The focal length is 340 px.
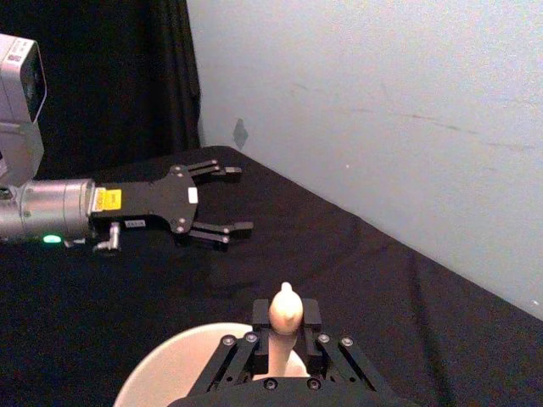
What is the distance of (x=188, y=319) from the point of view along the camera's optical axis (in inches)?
14.22

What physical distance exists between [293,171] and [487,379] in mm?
446

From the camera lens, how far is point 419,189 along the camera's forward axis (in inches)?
17.29

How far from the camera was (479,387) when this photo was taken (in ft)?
0.956

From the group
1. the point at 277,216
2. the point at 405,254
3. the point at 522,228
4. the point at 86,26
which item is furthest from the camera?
the point at 86,26

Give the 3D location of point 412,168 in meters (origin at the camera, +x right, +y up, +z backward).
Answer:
(0.188, 0.047, -0.438)

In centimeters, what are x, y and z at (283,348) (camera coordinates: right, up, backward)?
(0.6, -6.7, -15.4)

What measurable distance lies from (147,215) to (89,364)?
0.152 meters

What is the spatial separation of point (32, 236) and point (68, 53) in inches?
25.53

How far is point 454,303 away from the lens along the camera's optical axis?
374mm

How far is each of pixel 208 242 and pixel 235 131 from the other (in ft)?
1.748

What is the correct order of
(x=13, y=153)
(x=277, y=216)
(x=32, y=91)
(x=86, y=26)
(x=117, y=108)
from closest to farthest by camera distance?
(x=32, y=91) → (x=13, y=153) → (x=277, y=216) → (x=86, y=26) → (x=117, y=108)

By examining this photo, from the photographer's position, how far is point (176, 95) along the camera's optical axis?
2.853ft

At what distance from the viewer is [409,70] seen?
402 millimetres

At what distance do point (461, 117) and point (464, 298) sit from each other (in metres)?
0.206

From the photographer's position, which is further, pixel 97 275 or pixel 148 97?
pixel 148 97

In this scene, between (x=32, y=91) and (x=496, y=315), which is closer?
(x=32, y=91)

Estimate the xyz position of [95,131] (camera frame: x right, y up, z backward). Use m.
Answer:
(-0.446, 0.184, -0.849)

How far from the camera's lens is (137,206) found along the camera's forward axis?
0.311 meters

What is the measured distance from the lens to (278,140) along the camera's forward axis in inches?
26.23

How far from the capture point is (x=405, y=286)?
400 mm

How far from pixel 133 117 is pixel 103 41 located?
0.610 feet

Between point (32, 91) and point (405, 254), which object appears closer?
point (32, 91)
